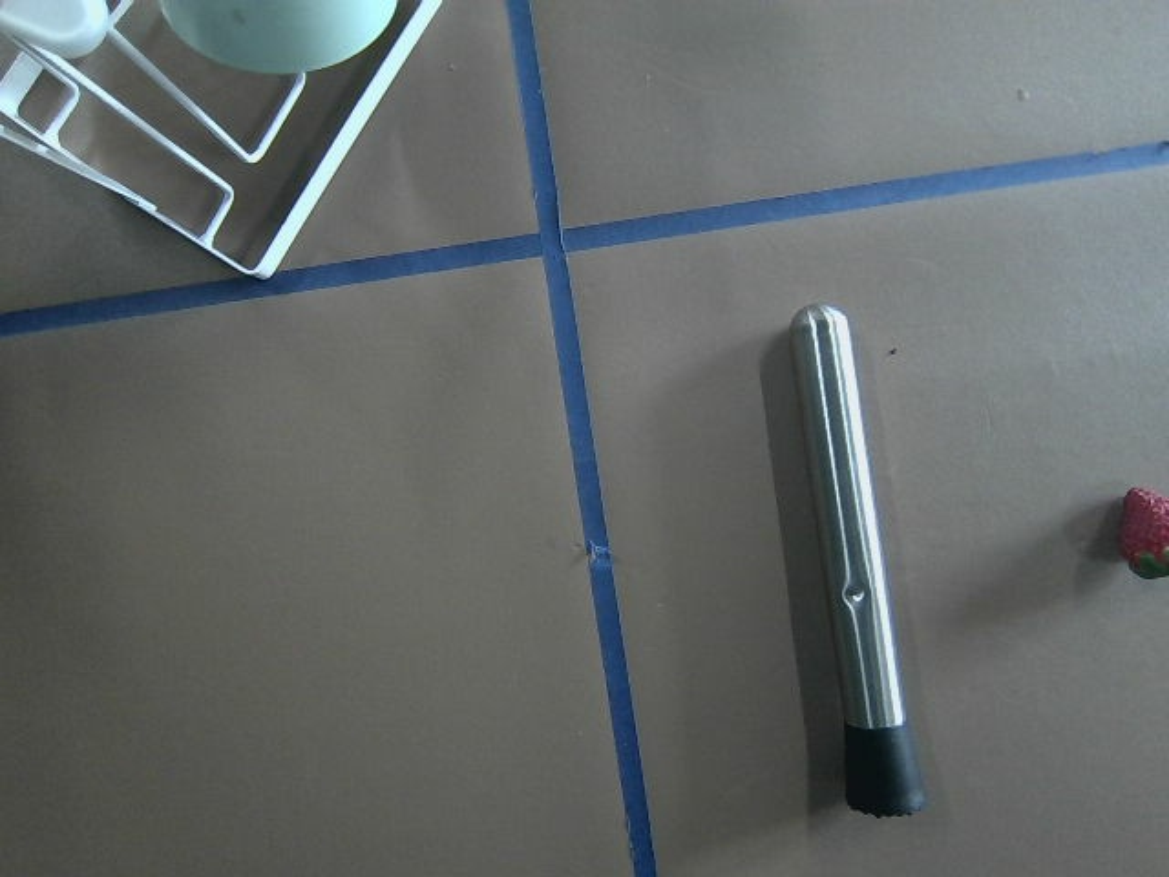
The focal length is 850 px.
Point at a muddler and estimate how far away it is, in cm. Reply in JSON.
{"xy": [850, 569], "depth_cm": 34.5}
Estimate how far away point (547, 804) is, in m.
0.363
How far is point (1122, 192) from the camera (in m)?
0.359
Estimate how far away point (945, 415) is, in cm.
36.1
